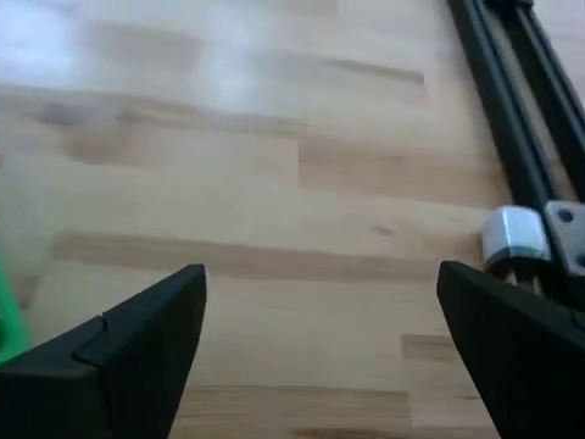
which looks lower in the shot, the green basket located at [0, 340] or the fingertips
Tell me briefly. In the shot, the green basket located at [0, 340] appears lower than the fingertips.
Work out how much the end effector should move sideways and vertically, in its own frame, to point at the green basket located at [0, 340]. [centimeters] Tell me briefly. Go 10.8 cm left and 2.8 cm down.
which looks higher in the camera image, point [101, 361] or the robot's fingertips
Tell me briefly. The robot's fingertips are higher in the camera image.
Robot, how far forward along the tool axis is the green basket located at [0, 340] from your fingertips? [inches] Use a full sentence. Along where the gripper points, the separation between its tips and the green basket located at [0, 340] is 0.5 in.
